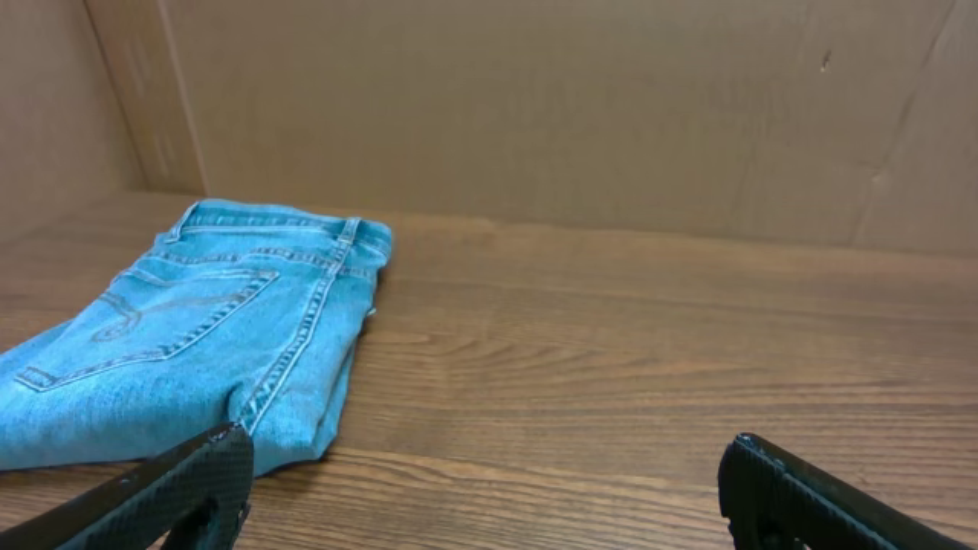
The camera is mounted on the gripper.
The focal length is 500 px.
Query: Find: distance between gripper tips and the back pocket at <155, 313>. No need to be exact. Write numbers in words.
Result: three hundred twenty-two millimetres
Query: I need the approach-axis distance from the fingertips to the denim at <211, 341>. No need to be exact. Write numbers in words.
Result: one hundred eighty-seven millimetres
Query: Is the denim at <211, 341> left or right of the robot hand?
Result: left
